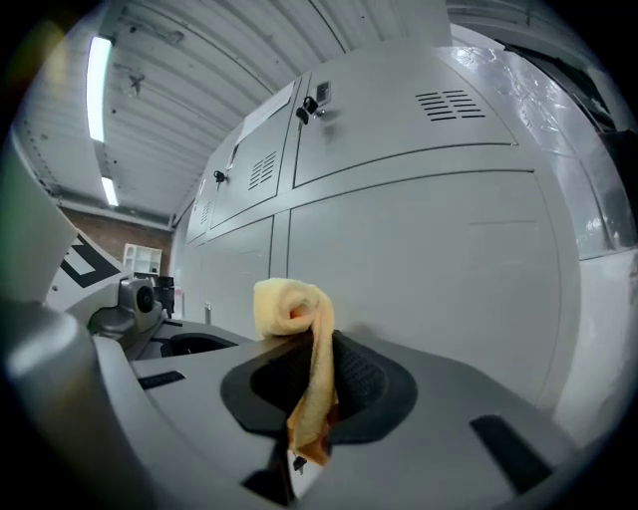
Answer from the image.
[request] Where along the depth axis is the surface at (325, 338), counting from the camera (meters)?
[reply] 0.102 m or so.
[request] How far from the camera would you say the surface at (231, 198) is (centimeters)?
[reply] I'd estimate 28.7 cm.
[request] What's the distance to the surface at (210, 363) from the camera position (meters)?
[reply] Looks like 0.049 m.
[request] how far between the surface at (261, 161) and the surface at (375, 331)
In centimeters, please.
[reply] roughly 31.6 cm
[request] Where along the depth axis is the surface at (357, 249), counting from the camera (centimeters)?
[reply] Maybe 12.9 cm.
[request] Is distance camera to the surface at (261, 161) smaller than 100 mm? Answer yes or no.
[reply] no
